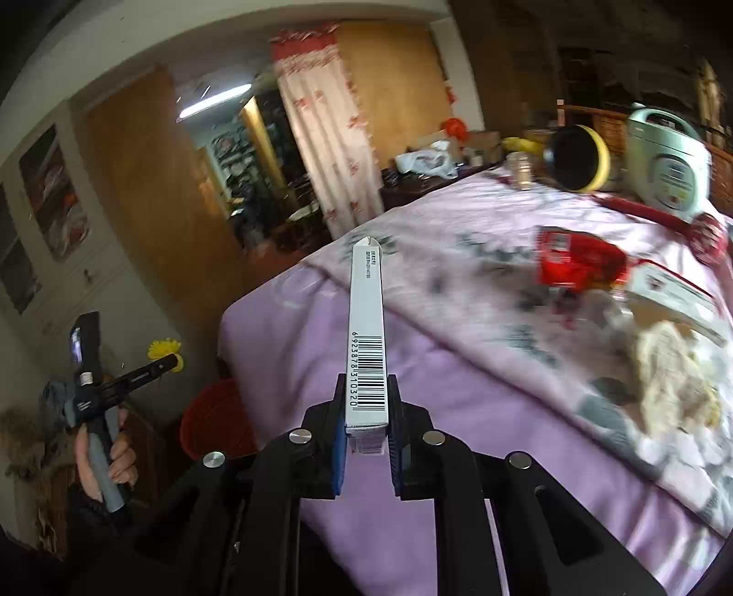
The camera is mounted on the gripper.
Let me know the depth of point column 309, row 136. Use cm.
Approximately 156.3 cm.

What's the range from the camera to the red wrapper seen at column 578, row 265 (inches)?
8.0 in.

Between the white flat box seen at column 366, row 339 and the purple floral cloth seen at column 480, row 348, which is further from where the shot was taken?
I'd go with the purple floral cloth.

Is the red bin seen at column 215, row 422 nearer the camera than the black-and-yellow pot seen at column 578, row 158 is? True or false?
False

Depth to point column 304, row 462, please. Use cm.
Point column 304, row 462 sits about 6.8 cm away.

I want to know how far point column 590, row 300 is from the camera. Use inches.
Close to 8.6 in.

